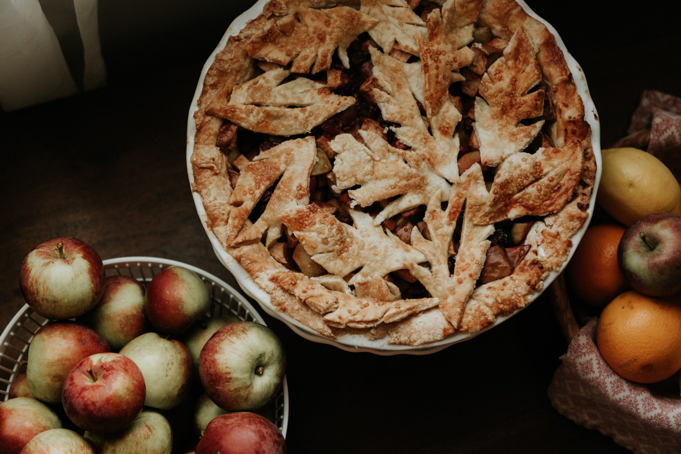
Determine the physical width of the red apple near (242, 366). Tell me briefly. About 0.067 m, judging by the image.
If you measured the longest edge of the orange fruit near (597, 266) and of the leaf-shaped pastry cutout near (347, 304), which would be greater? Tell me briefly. In real life, the leaf-shaped pastry cutout.
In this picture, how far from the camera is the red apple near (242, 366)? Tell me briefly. Depth: 0.602 m.
